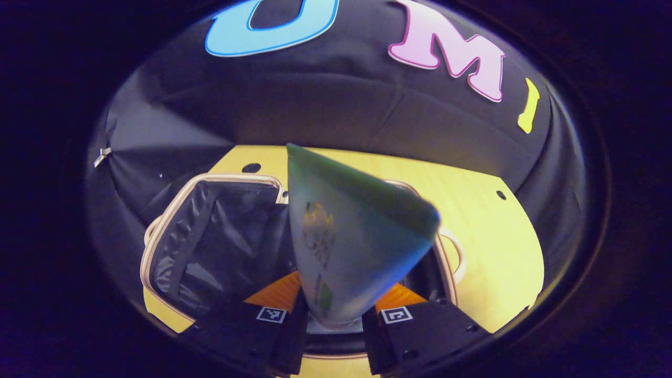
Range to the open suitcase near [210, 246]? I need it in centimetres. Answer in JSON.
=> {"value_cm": 19.1}
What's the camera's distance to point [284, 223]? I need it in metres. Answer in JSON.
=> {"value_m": 0.220}
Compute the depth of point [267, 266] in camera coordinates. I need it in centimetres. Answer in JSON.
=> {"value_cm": 18.2}
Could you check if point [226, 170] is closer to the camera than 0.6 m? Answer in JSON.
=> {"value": true}
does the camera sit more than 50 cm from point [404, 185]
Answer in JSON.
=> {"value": false}
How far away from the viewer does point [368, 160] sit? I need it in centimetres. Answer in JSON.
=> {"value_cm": 47.7}
